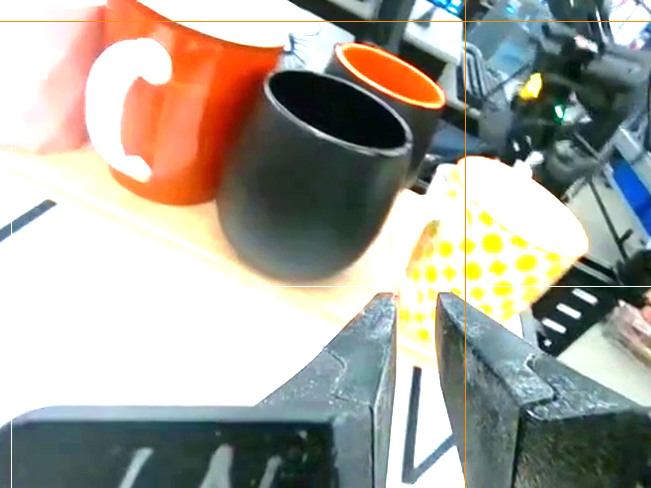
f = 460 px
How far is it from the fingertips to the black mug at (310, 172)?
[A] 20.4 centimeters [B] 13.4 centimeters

[B] 13.4 centimeters

